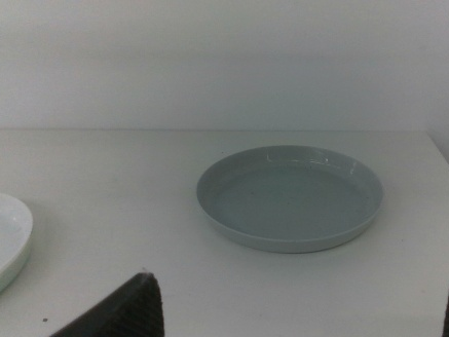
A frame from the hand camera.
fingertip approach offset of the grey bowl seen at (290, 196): 35 cm
